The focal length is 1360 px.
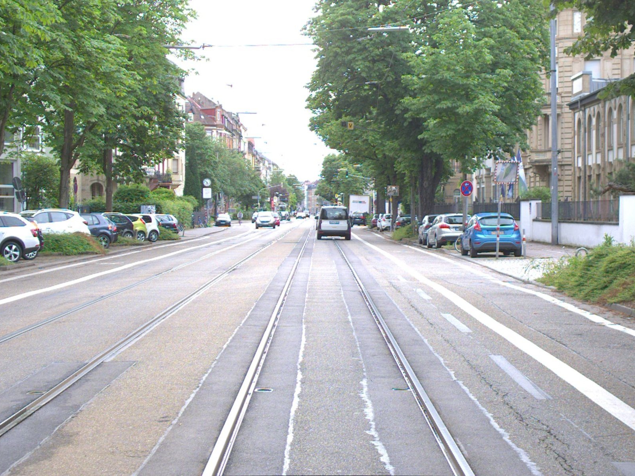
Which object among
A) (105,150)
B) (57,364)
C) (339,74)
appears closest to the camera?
(57,364)

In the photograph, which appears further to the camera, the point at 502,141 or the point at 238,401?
the point at 502,141

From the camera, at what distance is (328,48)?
7450cm

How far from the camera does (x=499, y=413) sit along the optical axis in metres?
10.4

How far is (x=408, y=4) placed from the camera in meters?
64.8

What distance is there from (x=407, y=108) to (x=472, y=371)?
5307cm

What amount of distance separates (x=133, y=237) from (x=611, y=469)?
174 ft

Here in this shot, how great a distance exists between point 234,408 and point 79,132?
49407 mm

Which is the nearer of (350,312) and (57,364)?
(57,364)

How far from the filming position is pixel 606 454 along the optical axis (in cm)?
871

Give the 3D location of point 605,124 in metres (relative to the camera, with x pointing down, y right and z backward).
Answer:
(-6.44, 16.42, -77.52)

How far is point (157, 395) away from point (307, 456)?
2.95 meters

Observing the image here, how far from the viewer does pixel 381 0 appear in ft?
217

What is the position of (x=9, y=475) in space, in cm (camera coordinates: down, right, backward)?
(137, -180, -794)

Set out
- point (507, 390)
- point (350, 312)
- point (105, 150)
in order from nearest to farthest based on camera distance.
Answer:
point (507, 390) → point (350, 312) → point (105, 150)

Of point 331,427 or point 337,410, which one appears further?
point 337,410

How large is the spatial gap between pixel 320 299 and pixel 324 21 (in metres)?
46.5

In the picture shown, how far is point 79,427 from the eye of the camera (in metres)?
9.60

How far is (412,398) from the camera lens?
1113cm

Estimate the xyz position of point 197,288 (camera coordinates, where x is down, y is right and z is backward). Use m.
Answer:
(0.96, -2.28, -25.82)

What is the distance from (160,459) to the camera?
27.3ft

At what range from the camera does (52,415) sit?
10402 millimetres

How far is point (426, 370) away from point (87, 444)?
481 centimetres
